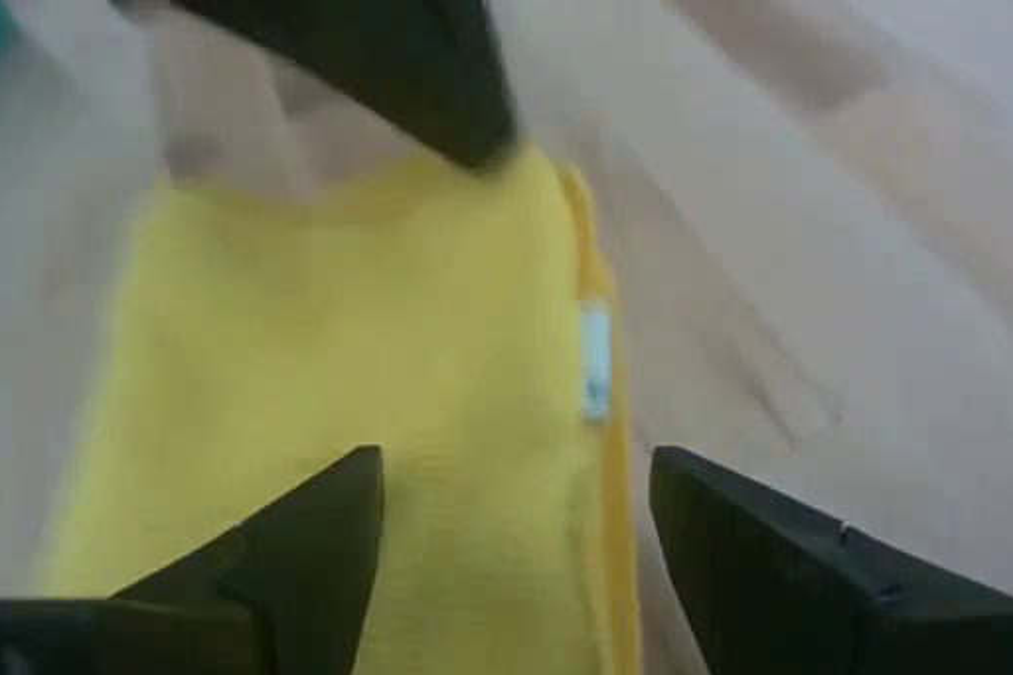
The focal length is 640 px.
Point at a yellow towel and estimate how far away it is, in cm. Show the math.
Position in the image: (350, 322)
Opposite edges: (80, 452), (624, 428)
Apparent span = √((624 - 80)² + (452 - 428)²) = 545 px
Physical span ≈ 13.3 cm
Distance from the camera = focal length × physical span / apparent span = 640 × 13.3 / 545 = 15.6 cm
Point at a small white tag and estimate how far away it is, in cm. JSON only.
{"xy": [597, 318], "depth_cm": 13.8}
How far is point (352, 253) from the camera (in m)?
0.172
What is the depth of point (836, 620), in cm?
6.2
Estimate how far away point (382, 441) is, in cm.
14.3
